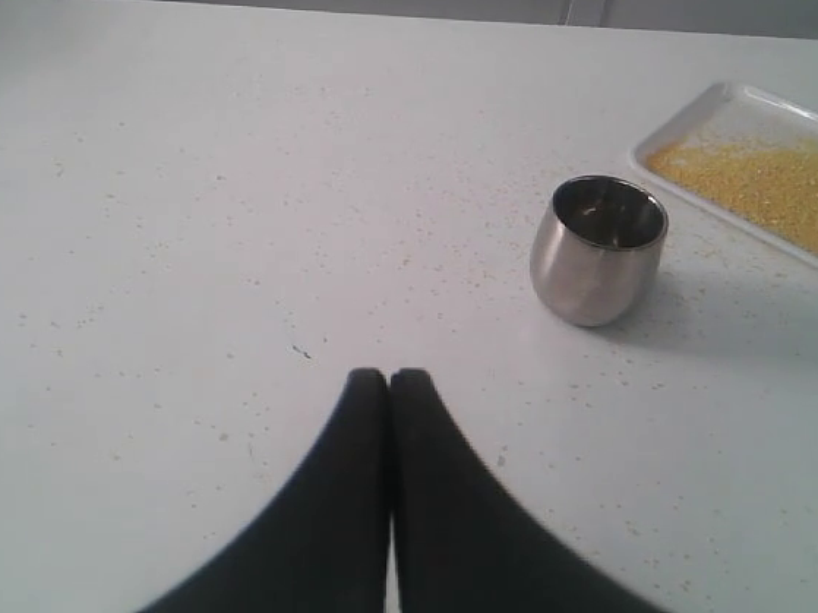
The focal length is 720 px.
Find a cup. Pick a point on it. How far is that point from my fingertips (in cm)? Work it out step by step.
Where the fingertips would meet: pixel (387, 421), depth ~ 12.0 cm
Cup: pixel (605, 226), depth ~ 46.5 cm
Forward = object depth - fingertip depth = 46.5 - 12.0 = 34.5 cm
Right of the fingertips ~ 14.5 cm
Down from the fingertips ~ -3.4 cm
Straight-line distance = sqrt(forward**2 + right**2 + down**2) = sqrt(34.5**2 + 14.5**2 + (-3.4)**2) = 37.6 cm
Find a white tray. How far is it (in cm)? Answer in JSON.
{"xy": [732, 111], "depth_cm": 66.0}
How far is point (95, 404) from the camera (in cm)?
40.2
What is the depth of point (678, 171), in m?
0.58
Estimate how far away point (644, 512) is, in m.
0.37
